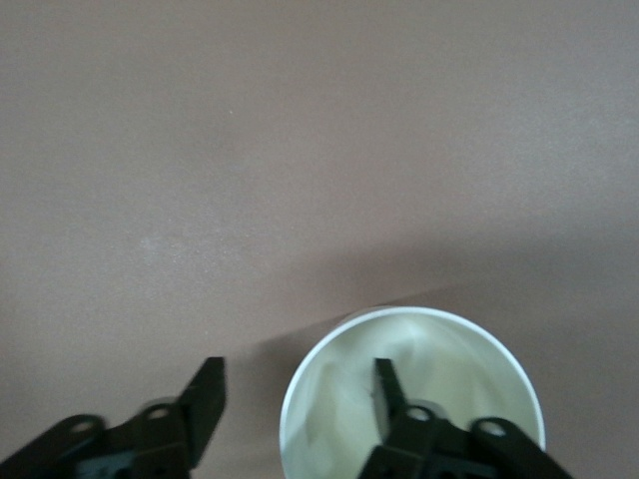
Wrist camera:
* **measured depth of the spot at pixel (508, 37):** 0.20 m
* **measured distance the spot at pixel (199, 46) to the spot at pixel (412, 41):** 0.11 m
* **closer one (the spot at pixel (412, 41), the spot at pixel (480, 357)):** the spot at pixel (480, 357)
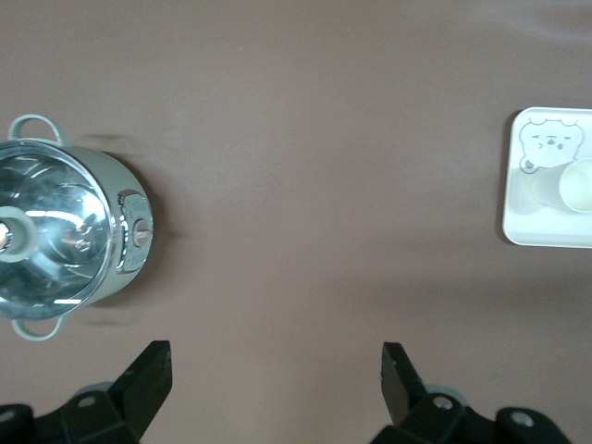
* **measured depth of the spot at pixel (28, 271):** 0.53 m
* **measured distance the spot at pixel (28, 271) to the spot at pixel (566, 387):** 0.89 m
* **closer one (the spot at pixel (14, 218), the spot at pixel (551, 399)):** the spot at pixel (14, 218)
